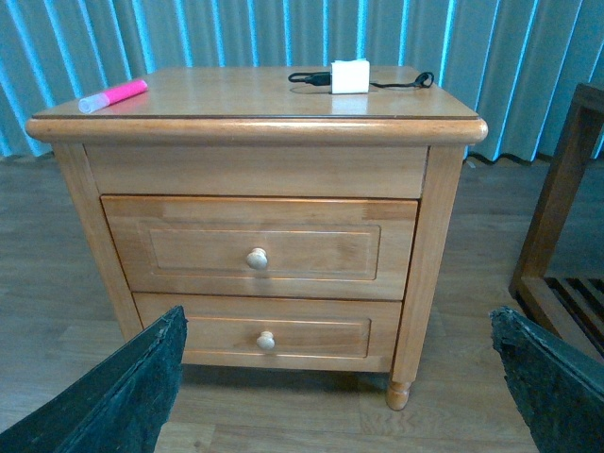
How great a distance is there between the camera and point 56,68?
4.903 ft

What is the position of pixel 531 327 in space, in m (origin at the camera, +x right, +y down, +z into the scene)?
(0.054, 0.023, 0.087)

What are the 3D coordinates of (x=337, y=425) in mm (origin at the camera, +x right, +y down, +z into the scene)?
(56, 317, 610)

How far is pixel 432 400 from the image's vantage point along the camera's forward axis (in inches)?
25.31

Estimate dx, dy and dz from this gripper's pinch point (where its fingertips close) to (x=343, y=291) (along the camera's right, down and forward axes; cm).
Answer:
(4.5, 5.5, 38.7)

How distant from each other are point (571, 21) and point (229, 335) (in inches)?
58.43

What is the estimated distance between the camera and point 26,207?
50.60 inches

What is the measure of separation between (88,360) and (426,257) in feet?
2.211

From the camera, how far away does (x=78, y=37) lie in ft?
4.681

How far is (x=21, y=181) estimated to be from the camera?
1461 mm

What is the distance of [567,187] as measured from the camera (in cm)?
73.1

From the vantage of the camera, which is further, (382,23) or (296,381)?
(382,23)

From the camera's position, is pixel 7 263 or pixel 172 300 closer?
pixel 172 300

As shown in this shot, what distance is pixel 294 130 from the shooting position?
0.375 meters

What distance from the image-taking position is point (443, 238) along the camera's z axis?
436mm

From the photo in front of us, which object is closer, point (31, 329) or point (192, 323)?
point (192, 323)

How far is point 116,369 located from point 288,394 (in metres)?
0.640

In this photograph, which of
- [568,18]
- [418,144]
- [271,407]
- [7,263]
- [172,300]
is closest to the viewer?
[418,144]

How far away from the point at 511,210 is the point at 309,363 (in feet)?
3.116

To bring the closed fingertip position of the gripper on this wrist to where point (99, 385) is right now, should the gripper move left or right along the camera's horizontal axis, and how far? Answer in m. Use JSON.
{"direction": "left", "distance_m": 0.045}

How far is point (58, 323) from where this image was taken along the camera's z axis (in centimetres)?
81.8

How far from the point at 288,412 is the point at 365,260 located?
33.7cm

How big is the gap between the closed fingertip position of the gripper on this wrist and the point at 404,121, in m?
0.315

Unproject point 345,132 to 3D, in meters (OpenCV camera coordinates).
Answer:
(0.043, -0.098, 0.373)

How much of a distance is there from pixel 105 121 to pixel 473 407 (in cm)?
68.8

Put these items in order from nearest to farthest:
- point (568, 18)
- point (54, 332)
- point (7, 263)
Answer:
1. point (54, 332)
2. point (7, 263)
3. point (568, 18)

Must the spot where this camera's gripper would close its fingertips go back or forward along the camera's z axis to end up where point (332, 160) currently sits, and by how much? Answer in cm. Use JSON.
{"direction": "forward", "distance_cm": 29.6}
